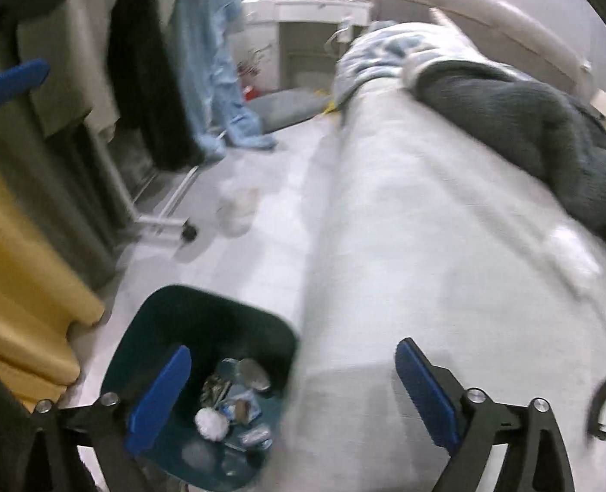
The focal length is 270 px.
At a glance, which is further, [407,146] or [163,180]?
[163,180]

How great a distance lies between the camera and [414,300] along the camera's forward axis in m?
0.153

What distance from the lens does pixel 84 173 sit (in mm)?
546

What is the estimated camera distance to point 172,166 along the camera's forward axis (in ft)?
1.546

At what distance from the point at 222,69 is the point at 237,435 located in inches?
48.21

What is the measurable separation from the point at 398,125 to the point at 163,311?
41.5 centimetres

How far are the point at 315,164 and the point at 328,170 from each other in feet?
0.209

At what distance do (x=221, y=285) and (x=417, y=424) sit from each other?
615mm

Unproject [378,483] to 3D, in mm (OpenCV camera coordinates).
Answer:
(39, 114, 86)

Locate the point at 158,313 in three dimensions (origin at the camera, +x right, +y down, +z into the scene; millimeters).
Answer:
(-202, 92, 324)

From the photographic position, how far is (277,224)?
0.793 m

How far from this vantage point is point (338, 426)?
11.6cm

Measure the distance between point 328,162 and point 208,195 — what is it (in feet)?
1.548

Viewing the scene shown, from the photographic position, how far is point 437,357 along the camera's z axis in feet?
0.412

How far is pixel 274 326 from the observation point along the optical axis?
0.302m

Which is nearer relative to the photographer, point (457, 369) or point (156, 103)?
point (457, 369)

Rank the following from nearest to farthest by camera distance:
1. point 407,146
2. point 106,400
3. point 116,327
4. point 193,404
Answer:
1. point 106,400
2. point 407,146
3. point 193,404
4. point 116,327

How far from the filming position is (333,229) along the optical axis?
9.94 inches

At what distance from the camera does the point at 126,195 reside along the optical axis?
641 millimetres

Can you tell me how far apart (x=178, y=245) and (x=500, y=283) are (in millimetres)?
780

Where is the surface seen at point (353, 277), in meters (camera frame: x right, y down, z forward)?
(0.036, 0.022, 0.185)

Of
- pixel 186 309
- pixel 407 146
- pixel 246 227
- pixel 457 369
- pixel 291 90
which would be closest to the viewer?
pixel 457 369

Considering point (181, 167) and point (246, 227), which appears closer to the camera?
point (181, 167)
